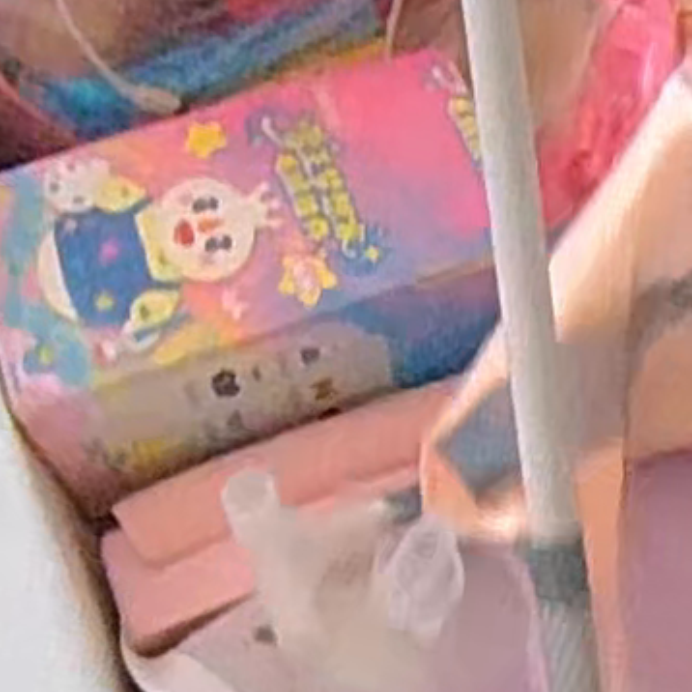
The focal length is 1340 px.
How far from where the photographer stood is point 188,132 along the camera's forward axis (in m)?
0.574

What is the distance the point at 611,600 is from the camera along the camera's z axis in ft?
1.607

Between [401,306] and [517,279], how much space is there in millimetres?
157

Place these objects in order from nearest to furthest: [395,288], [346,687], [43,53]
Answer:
[346,687]
[395,288]
[43,53]

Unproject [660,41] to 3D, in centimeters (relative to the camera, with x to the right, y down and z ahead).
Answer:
(17.9, -17.3, 76.6)

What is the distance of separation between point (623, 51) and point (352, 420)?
0.290 metres

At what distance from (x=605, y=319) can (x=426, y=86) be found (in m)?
0.161

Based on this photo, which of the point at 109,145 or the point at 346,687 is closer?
the point at 346,687

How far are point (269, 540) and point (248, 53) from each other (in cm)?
22.2

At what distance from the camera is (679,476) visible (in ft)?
1.714

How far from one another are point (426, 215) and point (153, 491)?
0.165 meters

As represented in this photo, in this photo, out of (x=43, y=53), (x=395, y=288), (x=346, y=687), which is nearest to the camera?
(x=346, y=687)

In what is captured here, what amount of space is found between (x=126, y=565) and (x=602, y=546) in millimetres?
199

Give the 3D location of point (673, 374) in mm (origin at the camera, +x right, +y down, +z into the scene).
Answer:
(132, 11, 533)

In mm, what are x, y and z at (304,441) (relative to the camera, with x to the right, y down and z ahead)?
(-18, 42, 583)

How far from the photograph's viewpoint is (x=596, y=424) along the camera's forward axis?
453mm

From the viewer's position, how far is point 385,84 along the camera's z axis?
579 mm

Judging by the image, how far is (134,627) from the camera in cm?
54.8

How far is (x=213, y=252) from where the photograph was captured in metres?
0.551

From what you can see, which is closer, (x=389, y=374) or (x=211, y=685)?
(x=211, y=685)

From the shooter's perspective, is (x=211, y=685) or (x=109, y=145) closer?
(x=211, y=685)

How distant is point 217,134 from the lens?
57.4 cm

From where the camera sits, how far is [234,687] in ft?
1.662
